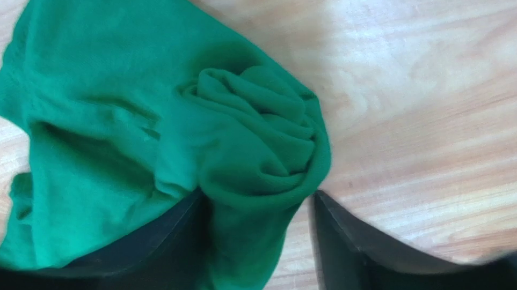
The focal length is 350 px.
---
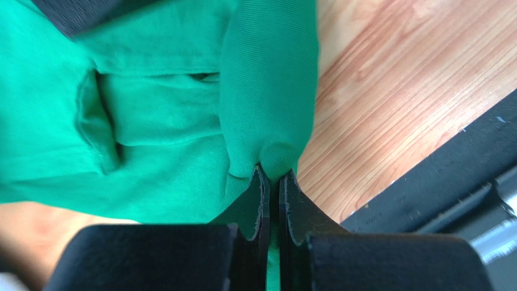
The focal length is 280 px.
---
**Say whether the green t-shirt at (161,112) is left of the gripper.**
Yep

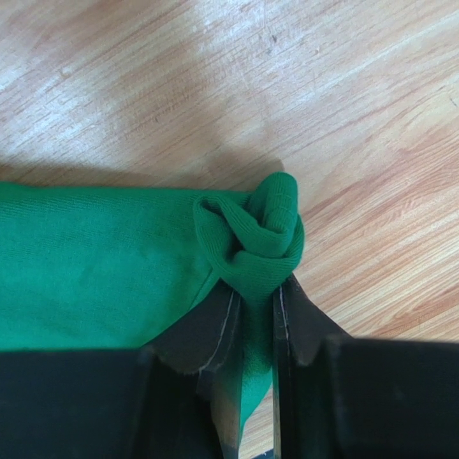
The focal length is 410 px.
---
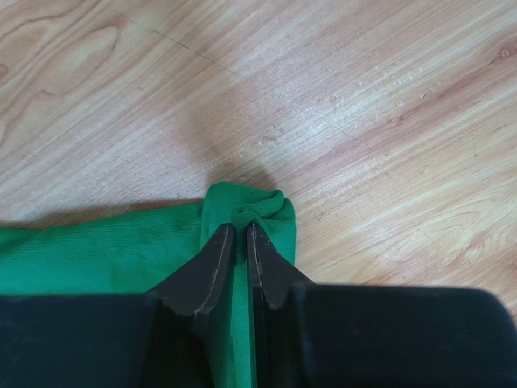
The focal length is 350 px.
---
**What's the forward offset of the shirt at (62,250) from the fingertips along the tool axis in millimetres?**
10 millimeters

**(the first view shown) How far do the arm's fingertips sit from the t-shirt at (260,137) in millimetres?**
32 millimeters

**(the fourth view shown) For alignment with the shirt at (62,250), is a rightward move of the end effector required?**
Nope

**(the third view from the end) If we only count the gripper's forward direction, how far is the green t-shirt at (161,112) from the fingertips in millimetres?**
47 millimeters

